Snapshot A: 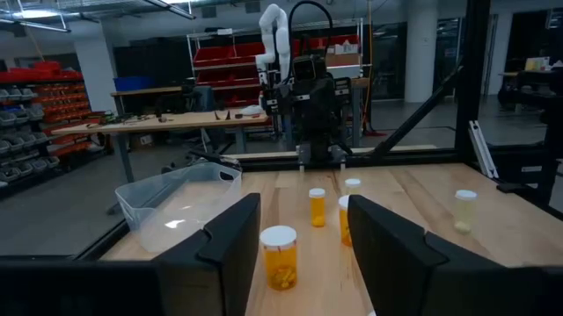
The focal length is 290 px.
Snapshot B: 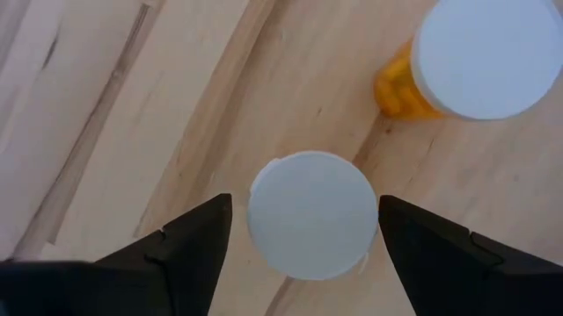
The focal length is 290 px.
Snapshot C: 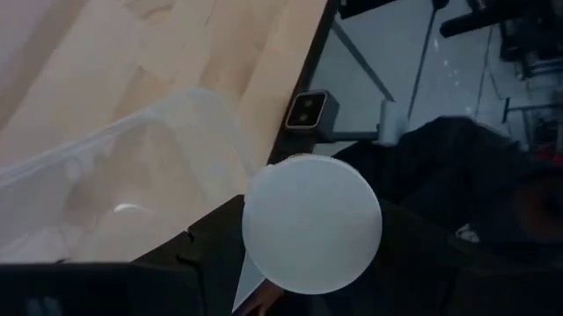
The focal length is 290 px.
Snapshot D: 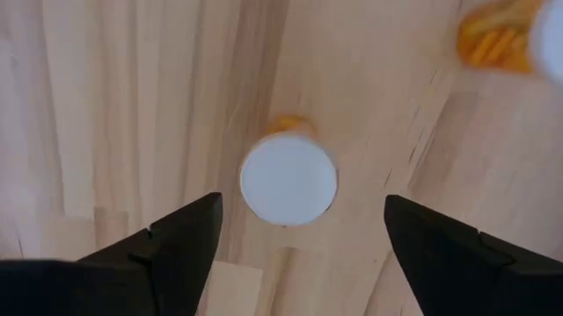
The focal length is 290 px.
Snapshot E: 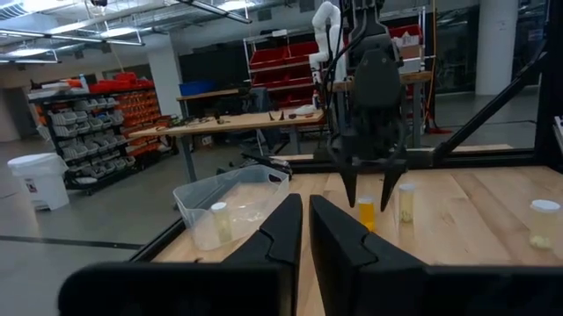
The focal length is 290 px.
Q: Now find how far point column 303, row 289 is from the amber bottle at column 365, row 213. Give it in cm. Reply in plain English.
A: Around 16.2 cm.
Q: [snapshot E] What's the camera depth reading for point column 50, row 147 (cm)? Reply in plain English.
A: Depth: 390.3 cm.
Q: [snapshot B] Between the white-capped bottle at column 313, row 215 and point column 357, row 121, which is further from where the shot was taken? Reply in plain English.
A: That's point column 357, row 121.
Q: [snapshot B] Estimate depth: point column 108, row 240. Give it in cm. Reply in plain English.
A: That's 17.0 cm.
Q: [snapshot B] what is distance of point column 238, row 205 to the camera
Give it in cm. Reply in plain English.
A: Point column 238, row 205 sits about 16.9 cm away.
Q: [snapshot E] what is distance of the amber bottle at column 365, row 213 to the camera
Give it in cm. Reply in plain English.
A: It's about 45.9 cm away.
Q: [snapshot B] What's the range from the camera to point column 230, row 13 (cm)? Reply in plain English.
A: 16.1 cm or so.
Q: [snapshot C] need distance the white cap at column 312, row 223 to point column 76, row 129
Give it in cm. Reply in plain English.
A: ~19.5 cm
